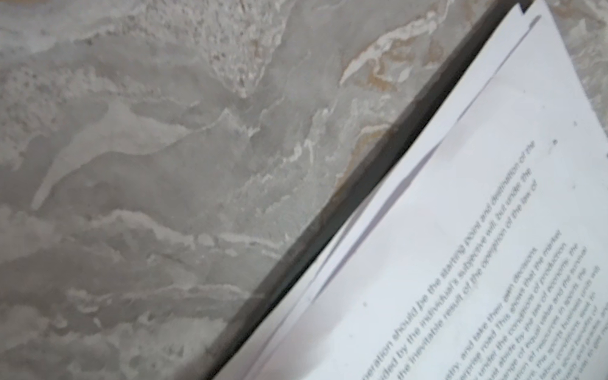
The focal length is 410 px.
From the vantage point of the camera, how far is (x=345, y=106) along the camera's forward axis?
121 mm

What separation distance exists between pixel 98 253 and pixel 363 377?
8.2 centimetres

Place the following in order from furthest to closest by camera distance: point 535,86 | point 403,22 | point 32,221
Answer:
1. point 535,86
2. point 403,22
3. point 32,221

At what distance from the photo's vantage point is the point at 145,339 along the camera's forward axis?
0.094 metres

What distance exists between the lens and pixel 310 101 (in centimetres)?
11.6

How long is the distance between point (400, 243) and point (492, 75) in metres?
0.064

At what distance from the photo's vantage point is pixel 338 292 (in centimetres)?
11.7

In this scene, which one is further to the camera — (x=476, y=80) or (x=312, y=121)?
(x=476, y=80)

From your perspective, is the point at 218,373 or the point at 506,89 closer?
the point at 218,373

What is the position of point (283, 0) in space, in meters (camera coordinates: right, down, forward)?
(-0.006, -0.047, 0.111)

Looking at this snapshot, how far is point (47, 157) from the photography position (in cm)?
8.3

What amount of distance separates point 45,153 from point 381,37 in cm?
9.7

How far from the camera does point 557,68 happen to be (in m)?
0.165

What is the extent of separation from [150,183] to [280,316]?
0.156ft

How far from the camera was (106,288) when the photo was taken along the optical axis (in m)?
0.089

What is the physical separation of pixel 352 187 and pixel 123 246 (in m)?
0.066

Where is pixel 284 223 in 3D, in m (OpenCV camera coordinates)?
(-0.006, 0.009, 0.112)

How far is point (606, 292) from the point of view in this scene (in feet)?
0.601

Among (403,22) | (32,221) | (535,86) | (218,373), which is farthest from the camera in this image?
(535,86)

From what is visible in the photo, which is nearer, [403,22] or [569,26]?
[403,22]

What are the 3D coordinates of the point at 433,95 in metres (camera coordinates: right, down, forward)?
(0.040, -0.028, 0.138)

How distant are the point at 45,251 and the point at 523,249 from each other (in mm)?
152

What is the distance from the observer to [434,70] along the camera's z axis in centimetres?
13.8
